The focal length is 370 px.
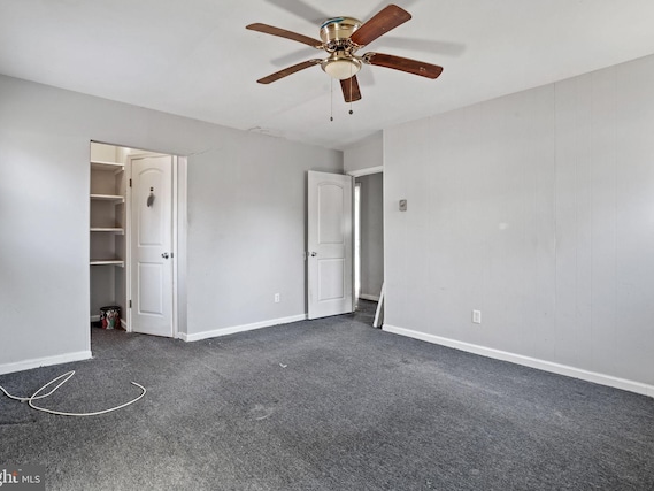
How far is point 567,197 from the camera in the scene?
118 inches

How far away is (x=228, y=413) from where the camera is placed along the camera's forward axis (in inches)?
93.6

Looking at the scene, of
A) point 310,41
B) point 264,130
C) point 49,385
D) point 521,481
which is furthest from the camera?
point 264,130

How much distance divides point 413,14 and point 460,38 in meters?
0.45

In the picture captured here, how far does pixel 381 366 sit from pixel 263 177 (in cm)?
270

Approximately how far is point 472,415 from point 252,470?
4.57 ft

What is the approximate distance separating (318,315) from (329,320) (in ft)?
0.56

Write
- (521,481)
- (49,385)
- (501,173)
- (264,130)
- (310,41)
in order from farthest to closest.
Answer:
1. (264,130)
2. (501,173)
3. (49,385)
4. (310,41)
5. (521,481)

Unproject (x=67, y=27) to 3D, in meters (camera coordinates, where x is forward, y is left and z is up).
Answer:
(2.33, 1.62, 1.36)

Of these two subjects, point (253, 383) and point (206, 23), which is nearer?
point (206, 23)

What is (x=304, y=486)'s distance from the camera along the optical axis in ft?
5.48

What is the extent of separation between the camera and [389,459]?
1872 mm

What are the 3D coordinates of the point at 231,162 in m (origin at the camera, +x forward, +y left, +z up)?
(4.37, 1.12, 0.98)

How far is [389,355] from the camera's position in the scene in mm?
3515

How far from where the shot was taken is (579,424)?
7.20 ft

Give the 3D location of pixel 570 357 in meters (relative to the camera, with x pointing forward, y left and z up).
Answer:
(3.00, -2.01, -0.92)

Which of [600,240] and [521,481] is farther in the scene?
[600,240]

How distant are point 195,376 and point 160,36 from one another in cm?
249

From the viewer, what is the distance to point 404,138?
4.20 m

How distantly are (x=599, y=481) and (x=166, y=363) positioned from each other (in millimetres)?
3154

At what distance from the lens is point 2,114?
3033 mm

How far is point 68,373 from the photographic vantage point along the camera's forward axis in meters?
3.06

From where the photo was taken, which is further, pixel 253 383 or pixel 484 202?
pixel 484 202
